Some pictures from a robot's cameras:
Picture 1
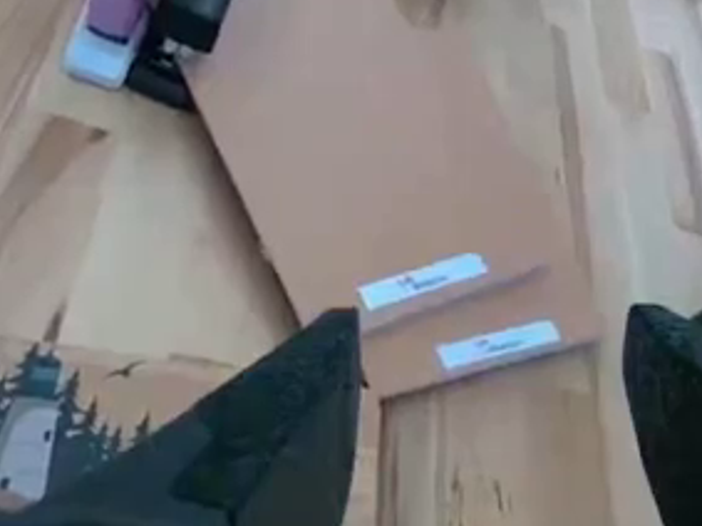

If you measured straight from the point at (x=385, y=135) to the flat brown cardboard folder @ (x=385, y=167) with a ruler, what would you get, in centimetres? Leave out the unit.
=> 2.4
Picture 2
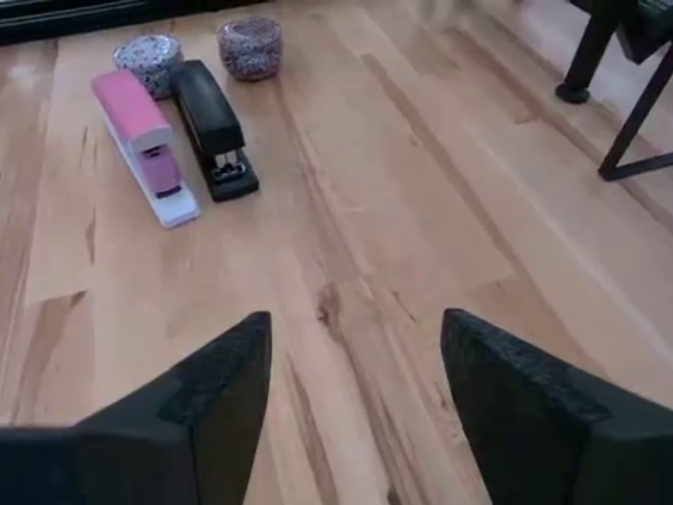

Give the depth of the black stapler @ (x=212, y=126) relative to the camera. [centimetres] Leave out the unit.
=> 30.4
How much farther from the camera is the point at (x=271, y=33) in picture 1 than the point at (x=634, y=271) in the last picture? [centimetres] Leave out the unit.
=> 17.2
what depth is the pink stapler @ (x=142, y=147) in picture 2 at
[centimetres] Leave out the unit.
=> 27.5
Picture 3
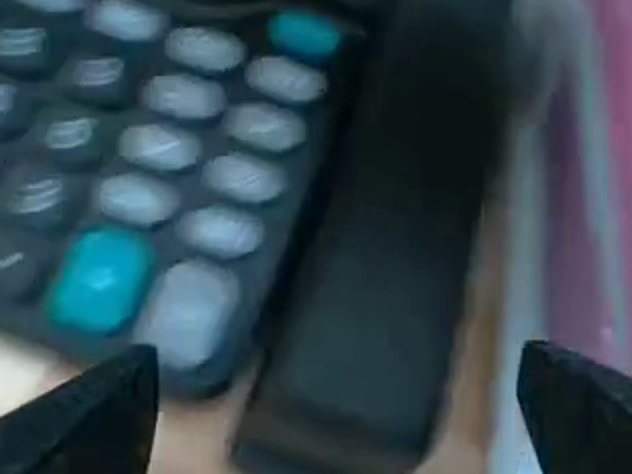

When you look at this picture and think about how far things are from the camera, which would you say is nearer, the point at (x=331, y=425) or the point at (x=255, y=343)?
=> point at (x=331, y=425)
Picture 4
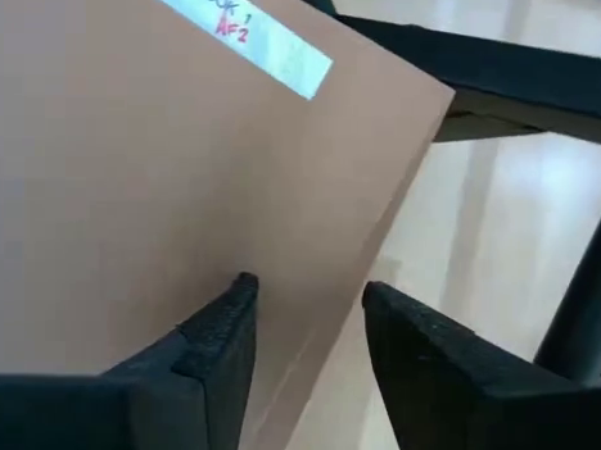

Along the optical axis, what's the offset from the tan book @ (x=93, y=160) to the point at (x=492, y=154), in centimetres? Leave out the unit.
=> 11.3
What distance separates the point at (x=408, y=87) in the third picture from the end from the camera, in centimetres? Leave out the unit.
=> 43.3
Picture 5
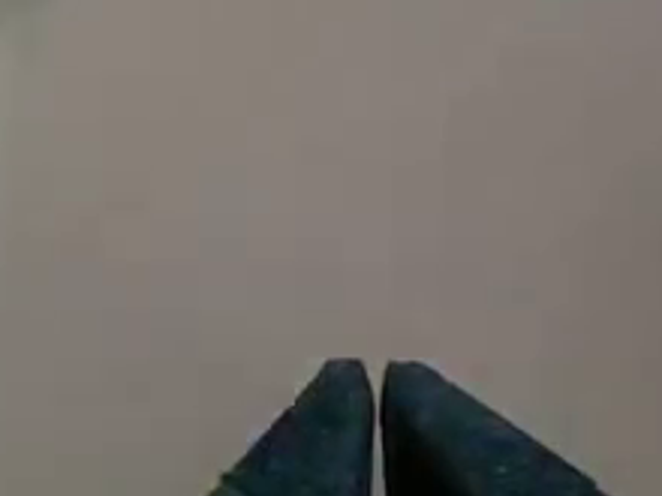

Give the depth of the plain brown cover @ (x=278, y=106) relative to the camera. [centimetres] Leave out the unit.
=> 14.4
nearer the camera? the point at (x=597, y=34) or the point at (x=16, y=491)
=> point at (x=16, y=491)
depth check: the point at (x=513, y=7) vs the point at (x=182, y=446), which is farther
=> point at (x=513, y=7)
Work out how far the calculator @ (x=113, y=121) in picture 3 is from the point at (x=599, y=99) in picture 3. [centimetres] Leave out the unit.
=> 10.6
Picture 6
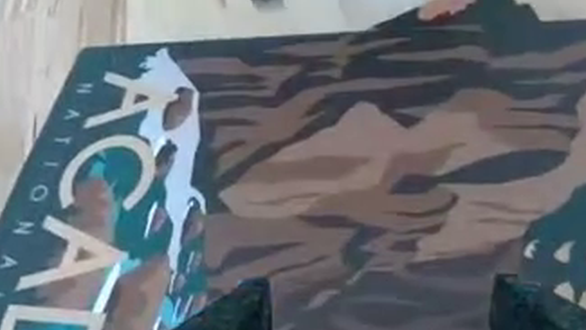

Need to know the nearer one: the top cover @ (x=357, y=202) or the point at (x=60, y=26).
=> top cover @ (x=357, y=202)
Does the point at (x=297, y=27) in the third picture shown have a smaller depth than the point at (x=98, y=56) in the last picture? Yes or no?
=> Yes
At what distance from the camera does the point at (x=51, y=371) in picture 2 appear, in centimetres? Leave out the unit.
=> 25.4
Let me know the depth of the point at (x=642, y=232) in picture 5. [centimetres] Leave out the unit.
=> 14.5
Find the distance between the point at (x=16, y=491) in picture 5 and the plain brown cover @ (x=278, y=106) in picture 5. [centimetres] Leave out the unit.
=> 6.5
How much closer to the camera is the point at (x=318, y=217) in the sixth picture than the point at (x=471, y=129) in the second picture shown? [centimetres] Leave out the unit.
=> 21.3
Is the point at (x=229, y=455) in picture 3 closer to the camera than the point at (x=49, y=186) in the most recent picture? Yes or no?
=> Yes
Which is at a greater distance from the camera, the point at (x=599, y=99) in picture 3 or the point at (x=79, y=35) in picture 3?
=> point at (x=79, y=35) in picture 3
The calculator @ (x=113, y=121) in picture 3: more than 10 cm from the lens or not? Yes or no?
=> Yes
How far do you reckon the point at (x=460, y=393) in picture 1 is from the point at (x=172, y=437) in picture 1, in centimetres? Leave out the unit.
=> 33.7
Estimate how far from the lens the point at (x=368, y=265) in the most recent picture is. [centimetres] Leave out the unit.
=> 16.6
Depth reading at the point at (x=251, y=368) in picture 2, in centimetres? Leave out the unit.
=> 8.0
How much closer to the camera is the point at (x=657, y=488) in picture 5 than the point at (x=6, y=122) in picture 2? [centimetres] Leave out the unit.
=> 27.2
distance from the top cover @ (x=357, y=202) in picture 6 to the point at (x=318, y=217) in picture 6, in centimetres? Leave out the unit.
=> 1.3
